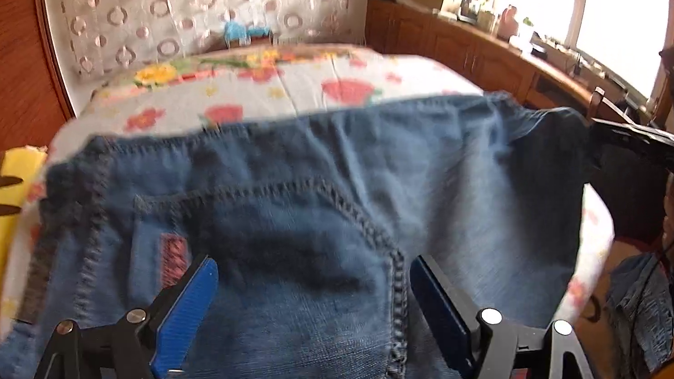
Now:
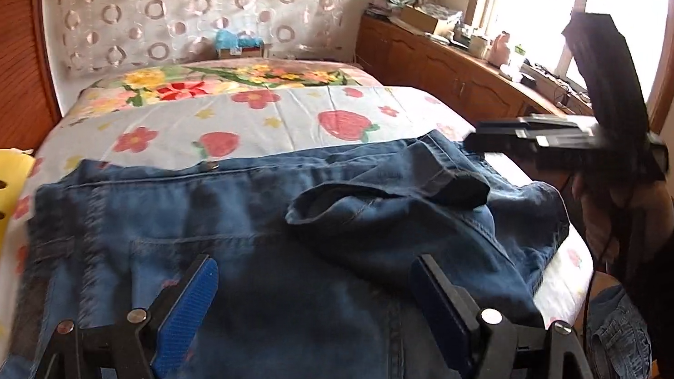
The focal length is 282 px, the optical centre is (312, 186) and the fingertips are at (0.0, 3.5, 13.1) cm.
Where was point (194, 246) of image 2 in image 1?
[195, 202]
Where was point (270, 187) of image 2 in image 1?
[270, 142]
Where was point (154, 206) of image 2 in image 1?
[157, 166]
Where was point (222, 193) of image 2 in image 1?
[223, 150]
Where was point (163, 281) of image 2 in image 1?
[164, 233]
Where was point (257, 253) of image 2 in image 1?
[256, 204]
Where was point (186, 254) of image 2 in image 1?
[187, 209]
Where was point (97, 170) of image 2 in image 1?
[103, 141]
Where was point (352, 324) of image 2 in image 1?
[351, 272]
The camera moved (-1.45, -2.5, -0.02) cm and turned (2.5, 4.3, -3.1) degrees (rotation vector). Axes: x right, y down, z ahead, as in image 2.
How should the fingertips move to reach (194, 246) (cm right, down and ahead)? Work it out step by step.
Same point in image 1: (195, 202)
Lens distortion: too large to triangulate
Depth ≈ 16.0 cm
Right of the camera ≈ -7.3 cm
Down from the camera ≈ 3.7 cm
From the fingertips = (right, down, depth) - fingertips = (-7.3, 3.7, 16.0) - (0.0, 3.5, 13.1) = (-7.3, 0.2, 2.9) cm
Between the fingers? no
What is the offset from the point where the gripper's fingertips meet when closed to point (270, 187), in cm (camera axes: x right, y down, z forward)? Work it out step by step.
Same point in image 1: (270, 142)
Lens distortion: small
Corrected for the turn = (270, 142) rotated by (-2.5, -4.3, 3.1) degrees = (251, 151)
Shift in y = 151 - 187 = -36 px
Pixels from centre = 151 - 186 = -35 px
Depth = (focal length · move down - pixels from centre · move ahead) / shift = (282 · (-2.5) - (-35) · (-0.02)) / (-36) = (-705 - 0.7) / (-36) = -705.7 / (-36) = 19.6 cm
Right of the camera = (x - centre x) · depth / focal length = (270 - 312) · 19.6 / 282 = -2.9 cm
Down from the camera = (y - centre y) · depth / focal length = (187 - 186) · 19.6 / 282 = 0.1 cm
From the fingertips = (right, down, depth) - fingertips = (-2.9, 0.1, 19.6) - (0.0, 3.5, 13.1) = (-2.9, -3.4, 6.5) cm
Between the fingers? no
